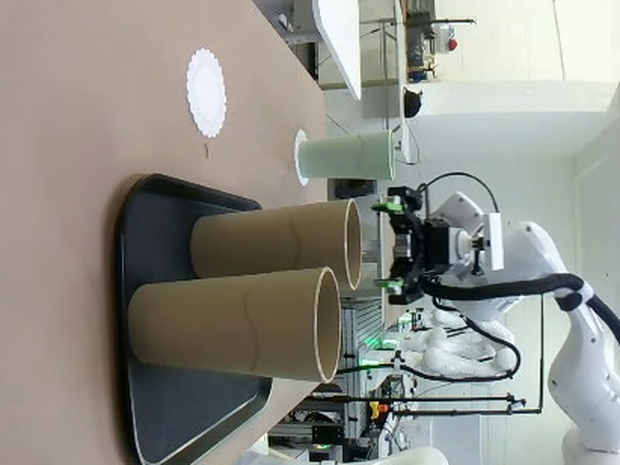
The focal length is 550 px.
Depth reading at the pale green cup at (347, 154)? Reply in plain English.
Close to 3.0 ft.
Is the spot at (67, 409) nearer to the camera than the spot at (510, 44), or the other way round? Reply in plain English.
The spot at (67, 409) is the nearer one.
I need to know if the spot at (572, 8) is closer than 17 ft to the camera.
yes
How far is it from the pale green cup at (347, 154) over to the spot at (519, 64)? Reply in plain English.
They're about 11.8 ft apart.
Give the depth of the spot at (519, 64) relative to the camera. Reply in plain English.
Approximately 12.9 ft.
